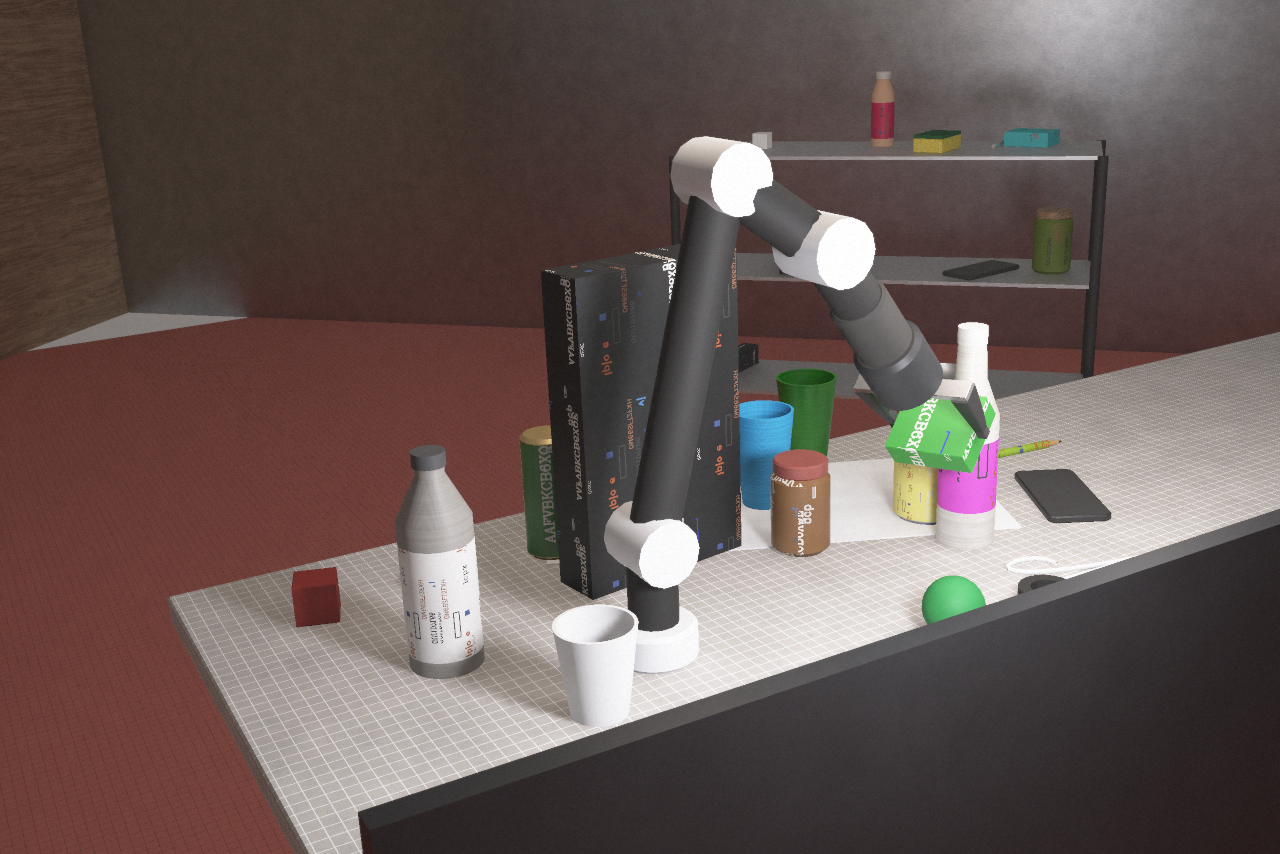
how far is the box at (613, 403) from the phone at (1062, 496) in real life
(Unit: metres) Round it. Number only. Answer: 0.6
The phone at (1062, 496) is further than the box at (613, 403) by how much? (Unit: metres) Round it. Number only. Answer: 0.2
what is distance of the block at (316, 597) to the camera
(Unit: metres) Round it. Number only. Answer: 1.3
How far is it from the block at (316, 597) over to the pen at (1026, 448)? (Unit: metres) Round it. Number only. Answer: 0.9
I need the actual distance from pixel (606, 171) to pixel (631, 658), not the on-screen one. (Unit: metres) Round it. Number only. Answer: 4.1
